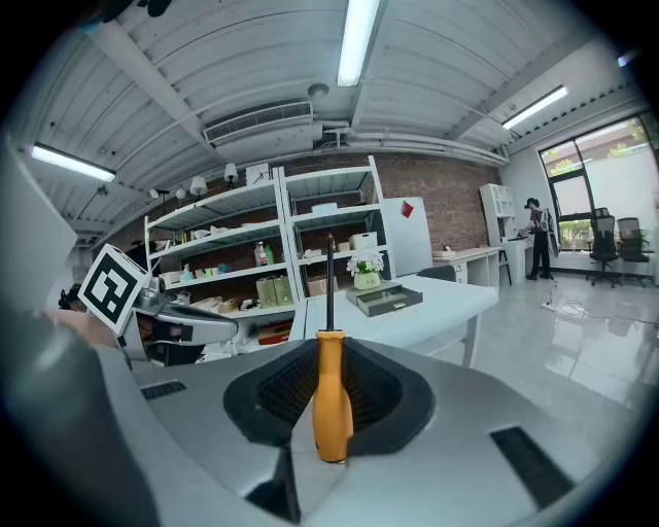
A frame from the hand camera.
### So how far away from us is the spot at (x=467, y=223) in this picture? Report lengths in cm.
approximately 228.3 centimeters

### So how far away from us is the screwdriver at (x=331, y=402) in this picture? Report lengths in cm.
approximately 9.5 centimeters

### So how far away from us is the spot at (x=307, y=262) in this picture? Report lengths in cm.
approximately 145.0 centimeters

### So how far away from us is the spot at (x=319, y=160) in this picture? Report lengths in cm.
approximately 204.8 centimeters

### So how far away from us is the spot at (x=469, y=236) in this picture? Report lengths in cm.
approximately 229.0 centimeters

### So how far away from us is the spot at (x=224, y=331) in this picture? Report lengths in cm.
approximately 16.7 centimeters

